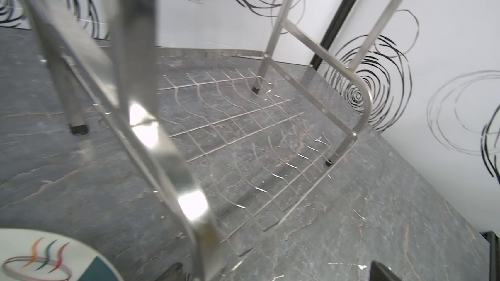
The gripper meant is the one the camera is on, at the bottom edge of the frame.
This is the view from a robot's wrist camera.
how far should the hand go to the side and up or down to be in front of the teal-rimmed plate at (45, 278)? left by 16.9cm, down by 4.9cm
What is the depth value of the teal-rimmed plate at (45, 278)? 14.3cm
